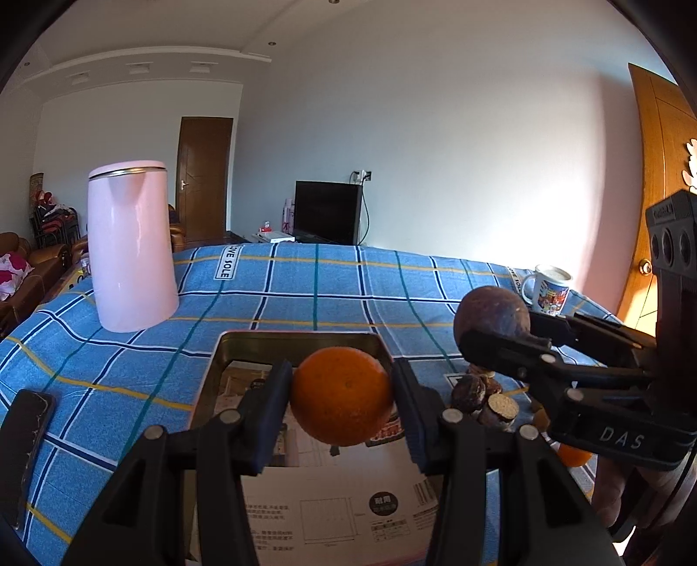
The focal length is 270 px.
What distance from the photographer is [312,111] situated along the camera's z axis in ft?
6.613

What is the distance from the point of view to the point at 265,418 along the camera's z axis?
77mm

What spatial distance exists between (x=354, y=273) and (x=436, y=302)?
0.155 m

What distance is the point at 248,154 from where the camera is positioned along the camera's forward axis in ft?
10.535

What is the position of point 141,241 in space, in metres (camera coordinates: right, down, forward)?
(-0.246, -0.070, 0.257)

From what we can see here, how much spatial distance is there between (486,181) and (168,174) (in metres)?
4.069

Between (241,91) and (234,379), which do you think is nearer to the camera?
(234,379)

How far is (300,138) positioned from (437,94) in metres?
1.484

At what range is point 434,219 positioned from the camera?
1412 mm

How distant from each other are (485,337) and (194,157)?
4.505m

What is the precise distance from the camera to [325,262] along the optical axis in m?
0.468

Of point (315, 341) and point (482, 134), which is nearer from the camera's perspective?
point (315, 341)

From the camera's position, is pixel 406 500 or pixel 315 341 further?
pixel 315 341

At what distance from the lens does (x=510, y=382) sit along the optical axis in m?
0.259

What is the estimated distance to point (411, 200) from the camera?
150.4cm

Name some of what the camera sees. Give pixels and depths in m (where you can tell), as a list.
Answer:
- dark phone [24,440]
- printed mug [548,290]: 0.430 m
- rectangular metal tray [301,338]: 0.243 m
- tall pink kettle [131,248]: 0.247 m

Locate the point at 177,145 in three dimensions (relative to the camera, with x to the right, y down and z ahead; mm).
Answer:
(-2468, -2307, 2971)

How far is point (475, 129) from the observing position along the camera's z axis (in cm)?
106.6
